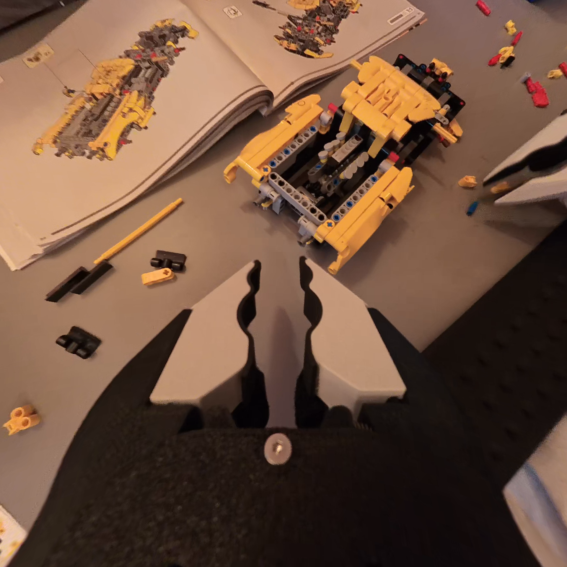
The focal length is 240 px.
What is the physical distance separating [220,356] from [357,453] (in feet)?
0.148

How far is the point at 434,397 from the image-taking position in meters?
0.063

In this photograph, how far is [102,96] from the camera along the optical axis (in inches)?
8.78

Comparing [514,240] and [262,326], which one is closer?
[262,326]

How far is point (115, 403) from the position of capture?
0.062 meters

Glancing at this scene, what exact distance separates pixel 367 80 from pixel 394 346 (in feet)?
0.670

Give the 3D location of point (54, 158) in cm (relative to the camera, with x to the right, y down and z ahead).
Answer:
(-20.1, -11.0, 20.9)

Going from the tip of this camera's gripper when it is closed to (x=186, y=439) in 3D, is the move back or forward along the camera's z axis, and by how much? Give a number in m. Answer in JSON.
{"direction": "back", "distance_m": 0.102}

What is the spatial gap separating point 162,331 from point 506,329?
0.825ft

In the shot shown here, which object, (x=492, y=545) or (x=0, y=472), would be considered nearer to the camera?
(x=492, y=545)

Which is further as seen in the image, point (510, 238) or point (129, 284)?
point (510, 238)

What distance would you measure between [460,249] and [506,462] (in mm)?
172

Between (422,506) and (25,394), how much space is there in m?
0.246

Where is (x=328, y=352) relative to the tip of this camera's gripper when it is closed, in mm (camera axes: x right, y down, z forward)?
(14, 37, -77)

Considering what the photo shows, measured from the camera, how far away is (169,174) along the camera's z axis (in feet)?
0.710

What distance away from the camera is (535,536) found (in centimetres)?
18.5

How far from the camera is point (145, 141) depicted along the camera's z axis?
0.215 meters

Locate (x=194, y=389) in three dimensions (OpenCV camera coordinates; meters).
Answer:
(-0.024, 0.029, 0.065)

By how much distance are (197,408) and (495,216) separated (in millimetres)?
318

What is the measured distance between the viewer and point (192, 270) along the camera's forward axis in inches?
7.92

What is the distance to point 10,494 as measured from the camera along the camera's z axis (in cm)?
15.4

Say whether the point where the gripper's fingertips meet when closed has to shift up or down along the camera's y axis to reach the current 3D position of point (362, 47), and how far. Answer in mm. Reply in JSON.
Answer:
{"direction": "up", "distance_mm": 263}

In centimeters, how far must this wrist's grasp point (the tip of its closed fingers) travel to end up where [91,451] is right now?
12.0

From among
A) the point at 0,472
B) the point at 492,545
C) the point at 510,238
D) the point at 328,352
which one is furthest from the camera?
the point at 510,238

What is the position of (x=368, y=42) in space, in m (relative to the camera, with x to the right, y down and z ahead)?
(0.101, -0.288, 0.283)

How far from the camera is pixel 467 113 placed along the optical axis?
10.76 inches

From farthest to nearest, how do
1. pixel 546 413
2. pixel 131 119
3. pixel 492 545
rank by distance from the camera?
pixel 131 119 → pixel 546 413 → pixel 492 545
